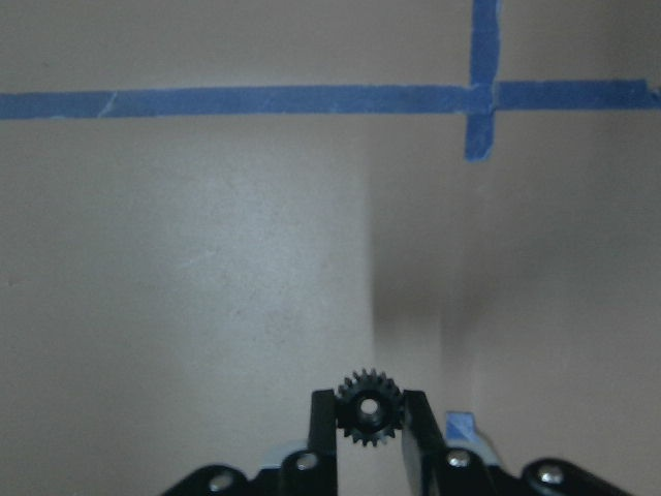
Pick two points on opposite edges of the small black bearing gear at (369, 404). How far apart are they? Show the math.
Real size ≈ 2.2 cm
Edges: (369, 372), (369, 441)
Size in the image = 441 - 372 = 69 px
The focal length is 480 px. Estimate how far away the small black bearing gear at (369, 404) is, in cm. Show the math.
Depth = focal length * real size / size in the image = 480 * 2.2 / 69 = 15.3 cm
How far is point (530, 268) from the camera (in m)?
0.180
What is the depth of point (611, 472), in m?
0.194
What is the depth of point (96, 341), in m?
0.208
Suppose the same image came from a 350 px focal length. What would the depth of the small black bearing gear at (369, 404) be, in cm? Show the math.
Depth = focal length * real size / size in the image = 350 * 2.2 / 69 = 11.2 cm
